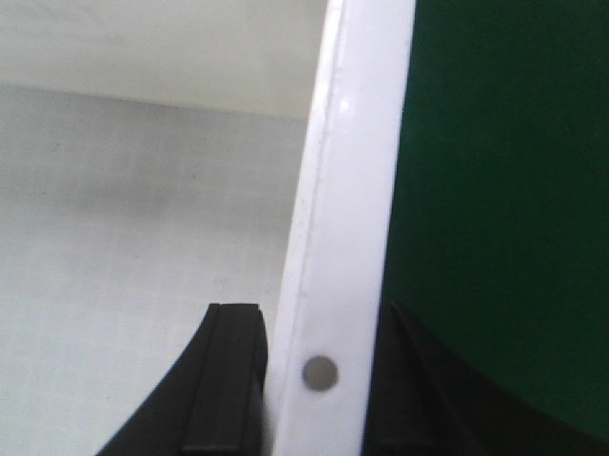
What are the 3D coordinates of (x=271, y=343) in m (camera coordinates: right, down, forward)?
(-0.006, 0.024, 0.086)

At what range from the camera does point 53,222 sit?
31.5 cm

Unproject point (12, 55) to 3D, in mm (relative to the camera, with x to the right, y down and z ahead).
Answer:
(-181, -98, 291)

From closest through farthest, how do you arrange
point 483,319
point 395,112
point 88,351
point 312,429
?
point 312,429 → point 395,112 → point 88,351 → point 483,319

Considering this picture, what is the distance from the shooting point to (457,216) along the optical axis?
36.1cm

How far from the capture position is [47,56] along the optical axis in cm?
28.5

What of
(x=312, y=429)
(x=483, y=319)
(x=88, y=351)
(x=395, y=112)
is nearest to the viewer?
(x=312, y=429)

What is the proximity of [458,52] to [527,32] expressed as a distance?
60 millimetres

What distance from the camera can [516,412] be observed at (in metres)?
0.074

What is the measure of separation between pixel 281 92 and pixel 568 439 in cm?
24.6

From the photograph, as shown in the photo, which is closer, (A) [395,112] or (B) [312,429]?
(B) [312,429]

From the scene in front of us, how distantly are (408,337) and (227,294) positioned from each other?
0.711 feet

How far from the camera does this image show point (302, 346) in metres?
0.083

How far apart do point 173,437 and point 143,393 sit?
0.245 m

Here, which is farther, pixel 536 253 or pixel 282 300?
pixel 536 253

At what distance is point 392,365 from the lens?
89 mm

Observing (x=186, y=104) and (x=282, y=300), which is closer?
(x=282, y=300)

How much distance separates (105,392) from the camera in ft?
0.959

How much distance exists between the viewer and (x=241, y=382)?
86 mm

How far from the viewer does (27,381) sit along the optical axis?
0.296 m

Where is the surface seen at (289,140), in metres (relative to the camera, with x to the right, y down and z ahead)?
(-0.011, -0.050, 0.315)

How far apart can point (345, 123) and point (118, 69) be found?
238mm

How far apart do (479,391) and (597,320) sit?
0.320 meters
